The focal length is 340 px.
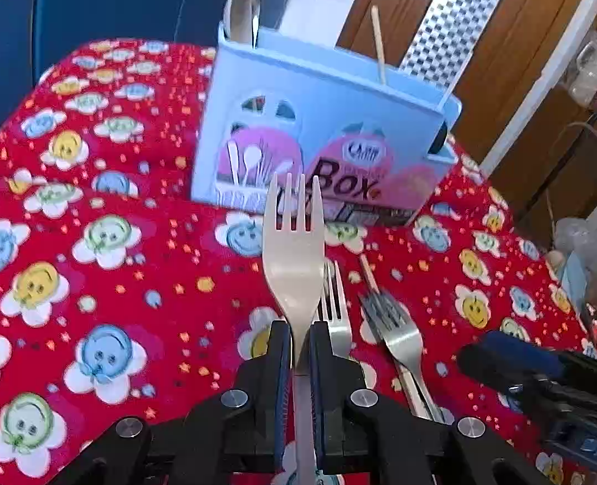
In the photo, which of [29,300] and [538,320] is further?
[538,320]

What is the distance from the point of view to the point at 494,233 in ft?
1.091

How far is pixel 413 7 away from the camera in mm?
1161

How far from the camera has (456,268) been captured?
0.862 ft

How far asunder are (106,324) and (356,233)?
0.594ft

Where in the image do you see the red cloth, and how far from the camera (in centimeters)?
(99,307), 15.2 centimeters

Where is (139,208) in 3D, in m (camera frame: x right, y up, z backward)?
(-0.102, 0.022, -0.203)

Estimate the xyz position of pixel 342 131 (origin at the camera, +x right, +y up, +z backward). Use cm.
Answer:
(2.6, 6.7, -19.8)

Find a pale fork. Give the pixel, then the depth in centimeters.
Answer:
[293, 246], 13.4 centimeters

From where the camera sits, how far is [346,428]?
73 mm

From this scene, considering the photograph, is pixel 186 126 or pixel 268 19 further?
pixel 268 19

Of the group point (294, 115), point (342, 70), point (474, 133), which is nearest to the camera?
point (294, 115)

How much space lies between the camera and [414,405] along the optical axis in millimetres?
165

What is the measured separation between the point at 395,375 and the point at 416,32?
4.991 feet

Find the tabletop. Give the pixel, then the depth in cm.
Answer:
(33, 307), 13.5 cm

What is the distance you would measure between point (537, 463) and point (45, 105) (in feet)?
1.605

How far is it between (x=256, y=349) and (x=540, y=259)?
0.352m

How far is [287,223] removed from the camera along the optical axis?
0.455 ft

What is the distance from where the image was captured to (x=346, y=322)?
0.621ft

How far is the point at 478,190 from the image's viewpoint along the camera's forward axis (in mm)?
388
